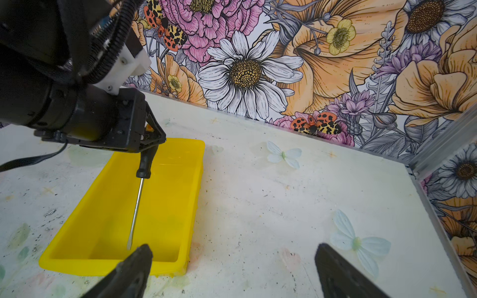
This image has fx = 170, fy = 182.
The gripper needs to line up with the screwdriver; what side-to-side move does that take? Maybe 138 mm left.
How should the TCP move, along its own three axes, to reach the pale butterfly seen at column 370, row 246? It's 265 mm right, 201 mm down and 148 mm forward.
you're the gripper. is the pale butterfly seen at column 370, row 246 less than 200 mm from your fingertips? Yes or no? no
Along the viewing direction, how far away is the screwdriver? 259 mm, roughly.
